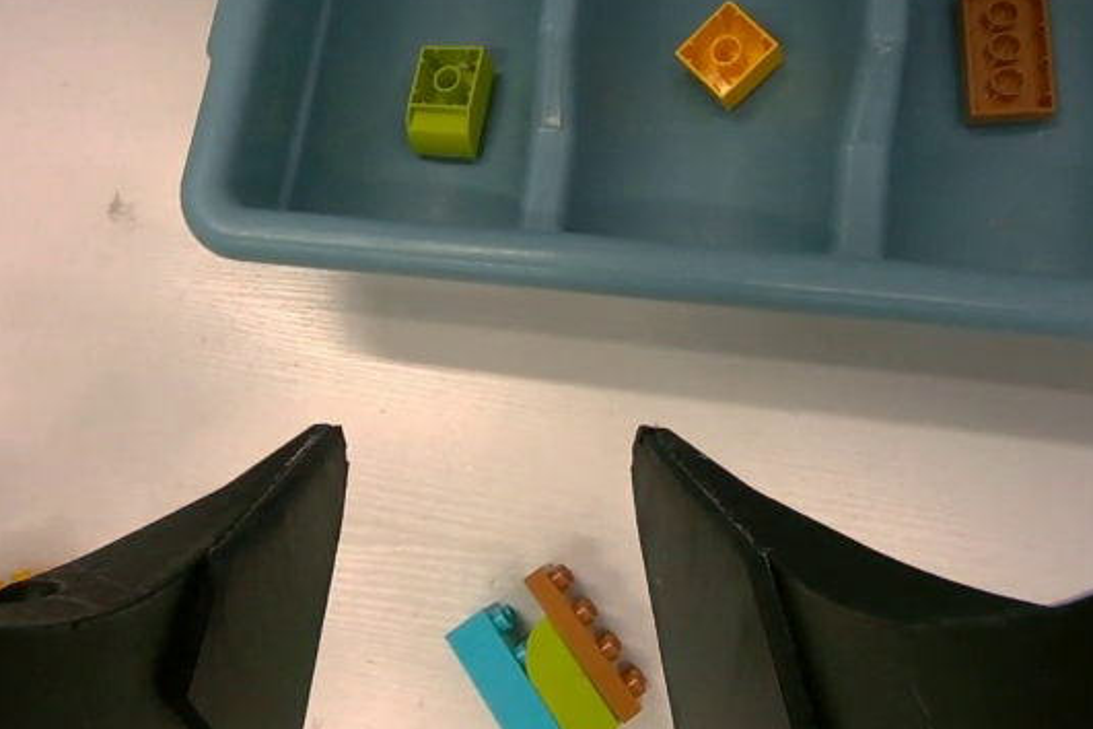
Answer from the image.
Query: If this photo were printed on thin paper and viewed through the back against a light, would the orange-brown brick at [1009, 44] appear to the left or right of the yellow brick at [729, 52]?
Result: left
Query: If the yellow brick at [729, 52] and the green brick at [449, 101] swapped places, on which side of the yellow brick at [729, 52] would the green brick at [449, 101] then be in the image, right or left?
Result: right
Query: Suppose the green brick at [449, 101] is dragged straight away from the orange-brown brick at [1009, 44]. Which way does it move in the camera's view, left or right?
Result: left
